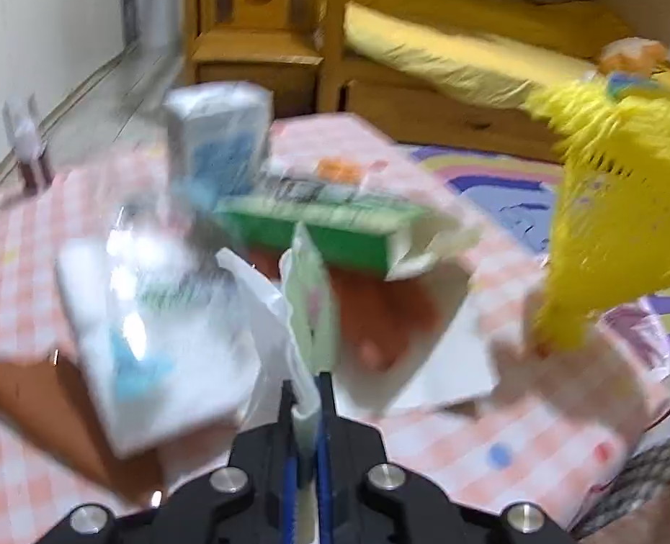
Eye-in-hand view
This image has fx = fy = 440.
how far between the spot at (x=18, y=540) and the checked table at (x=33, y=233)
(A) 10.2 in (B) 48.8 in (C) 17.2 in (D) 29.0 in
A
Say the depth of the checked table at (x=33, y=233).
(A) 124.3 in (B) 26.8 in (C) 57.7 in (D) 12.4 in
D
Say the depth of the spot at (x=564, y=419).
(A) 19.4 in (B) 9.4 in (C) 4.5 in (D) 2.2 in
B
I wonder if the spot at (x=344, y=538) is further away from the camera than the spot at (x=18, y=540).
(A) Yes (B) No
B
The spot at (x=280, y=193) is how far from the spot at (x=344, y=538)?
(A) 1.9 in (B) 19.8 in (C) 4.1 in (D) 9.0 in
D
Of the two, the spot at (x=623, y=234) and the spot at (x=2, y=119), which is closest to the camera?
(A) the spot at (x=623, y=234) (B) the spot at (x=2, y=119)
A
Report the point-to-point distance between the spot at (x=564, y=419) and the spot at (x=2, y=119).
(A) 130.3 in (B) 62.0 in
B
